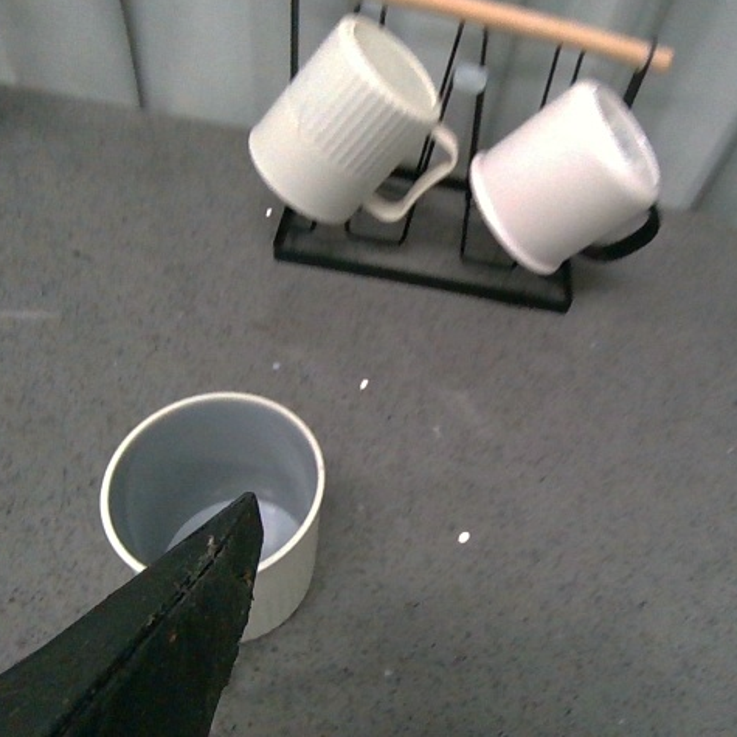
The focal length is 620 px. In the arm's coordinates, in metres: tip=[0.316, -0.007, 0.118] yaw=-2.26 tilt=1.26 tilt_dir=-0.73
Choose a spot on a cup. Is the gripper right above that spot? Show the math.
Cup: at (362, 104)
Where the gripper would land: below the picture
Gap right in the picture ≈ -0.050 m
Gap up in the picture ≈ 0.281 m
Picture right, in the arm's axes = (cos(yaw), sin(yaw)) = (cos(-2.26), sin(-2.26)) = (-0.636, -0.772)
Picture up, in the arm's axes = (-sin(yaw), cos(yaw)) = (0.772, -0.636)
Move = gap right × picture right + gap up × picture up = -0.050 × (-0.636, -0.772) + 0.281 × (0.772, -0.636) = (0.249, -0.140) m
Target = tip + move = (0.316, -0.007) + (0.249, -0.140) = (0.565, -0.147) m
Length of the move = √(0.249² + (-0.140)²) = 0.286 m
Lined up (within 0.02 m)? 0.286 ≥ 0.02, so no
